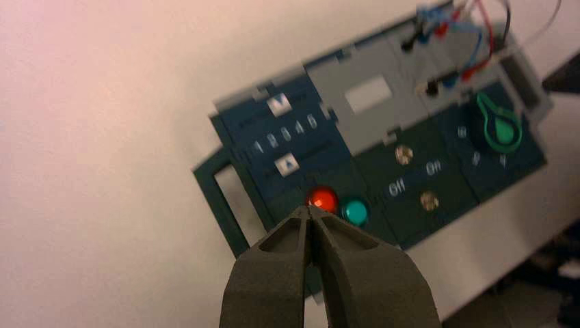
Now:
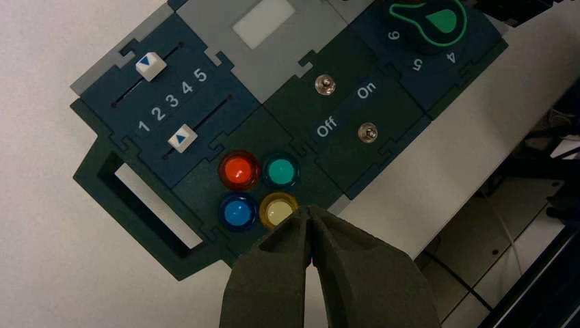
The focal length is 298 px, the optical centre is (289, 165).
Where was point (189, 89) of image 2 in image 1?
[302, 130]
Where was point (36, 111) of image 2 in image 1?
[155, 112]
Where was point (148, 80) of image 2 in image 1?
[276, 116]
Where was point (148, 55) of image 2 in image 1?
[281, 98]
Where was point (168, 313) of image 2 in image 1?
[202, 316]
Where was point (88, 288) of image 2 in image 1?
[142, 272]
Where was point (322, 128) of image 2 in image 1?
[393, 188]
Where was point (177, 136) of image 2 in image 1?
[287, 162]
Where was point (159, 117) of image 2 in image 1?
[273, 145]
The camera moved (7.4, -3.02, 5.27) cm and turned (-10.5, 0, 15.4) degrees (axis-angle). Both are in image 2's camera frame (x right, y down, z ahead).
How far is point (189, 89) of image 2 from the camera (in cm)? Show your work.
Same point in image 1: (302, 130)
Lens distortion: small
Without the rotation = (302, 130) rotated by (10.5, 0, -15.4) degrees = (285, 71)
Shift in x = 285 - 189 = 96 px
Pixels from centre = 285 - 289 = -4 px
Depth = (focal length * move right - pixels from centre * move ahead) / shift = (298 * 7.4 - (-4) * 5.27) / 96 = (2205.2 - (-21.08)) / 96 = 2226.28 / 96 = 23.2 cm
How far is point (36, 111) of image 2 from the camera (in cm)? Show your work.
Same point in image 1: (155, 112)
Lens distortion: small
Without the rotation = (155, 112) rotated by (10.5, 0, -15.4) degrees = (133, 94)
Shift in x = 133 - 36 = 97 px
Pixels from centre = 133 - 289 = -156 px
Depth = (focal length * move right - pixels from centre * move ahead) / shift = (298 * 7.4 - (-156) * 5.27) / 97 = (2205.2 - (-822.12)) / 97 = 3027.32 / 97 = 31.2 cm
